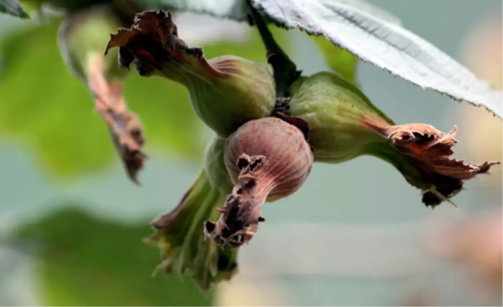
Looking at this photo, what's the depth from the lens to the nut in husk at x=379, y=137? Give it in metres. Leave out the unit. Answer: 0.183
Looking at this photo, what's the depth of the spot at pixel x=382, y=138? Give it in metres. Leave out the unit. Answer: 0.183
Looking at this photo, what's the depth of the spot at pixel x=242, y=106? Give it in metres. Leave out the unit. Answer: 0.180
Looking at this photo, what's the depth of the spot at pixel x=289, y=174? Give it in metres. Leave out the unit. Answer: 0.170
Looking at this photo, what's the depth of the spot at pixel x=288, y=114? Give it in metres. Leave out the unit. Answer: 0.183
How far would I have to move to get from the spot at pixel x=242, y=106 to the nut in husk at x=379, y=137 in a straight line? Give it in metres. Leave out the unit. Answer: 0.029
